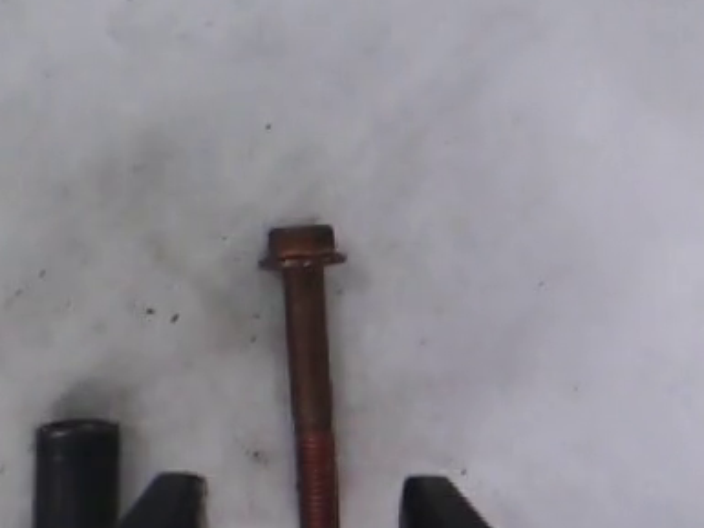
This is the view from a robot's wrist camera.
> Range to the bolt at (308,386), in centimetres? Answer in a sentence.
The bolt at (308,386) sits 19.8 centimetres from the camera.
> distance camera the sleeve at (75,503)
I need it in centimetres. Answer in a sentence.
The estimated depth of the sleeve at (75,503) from the camera is 17.7 centimetres.
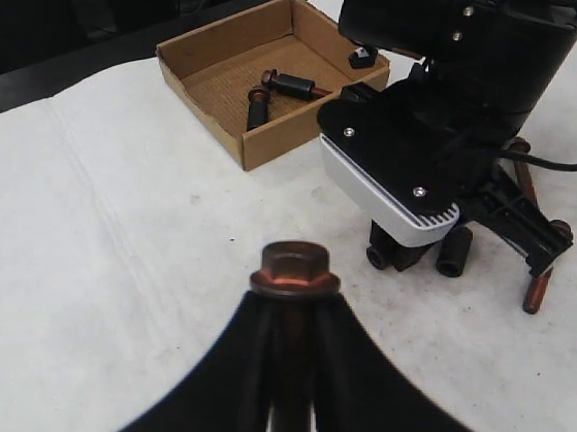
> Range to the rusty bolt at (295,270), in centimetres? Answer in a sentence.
The rusty bolt at (295,270) sits 11.0 centimetres from the camera.
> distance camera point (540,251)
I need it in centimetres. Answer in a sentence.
The estimated depth of point (540,251) from the camera is 27.4 centimetres.
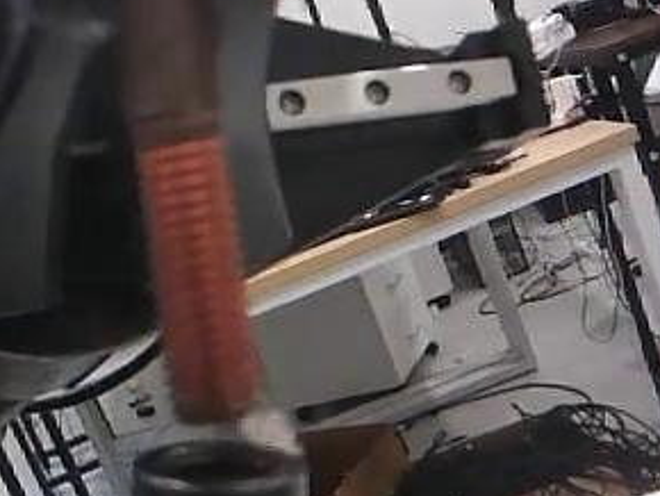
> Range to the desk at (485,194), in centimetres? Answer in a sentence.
The desk at (485,194) sits 173.1 centimetres from the camera.
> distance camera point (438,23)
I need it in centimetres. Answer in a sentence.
The estimated depth of point (438,23) from the camera is 496.2 centimetres.
